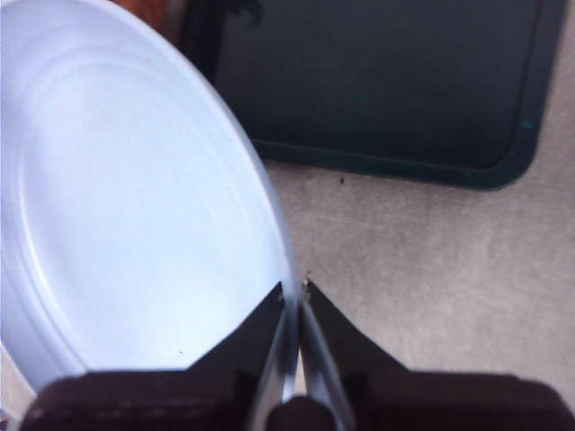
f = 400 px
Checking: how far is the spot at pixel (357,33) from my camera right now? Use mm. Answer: 276 millimetres
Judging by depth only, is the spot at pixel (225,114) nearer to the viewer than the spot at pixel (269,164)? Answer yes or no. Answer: Yes
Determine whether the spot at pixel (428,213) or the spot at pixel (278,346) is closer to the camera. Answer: The spot at pixel (278,346)
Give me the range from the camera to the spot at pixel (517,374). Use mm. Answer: 223 millimetres
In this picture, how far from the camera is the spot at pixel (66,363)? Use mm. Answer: 205 millimetres
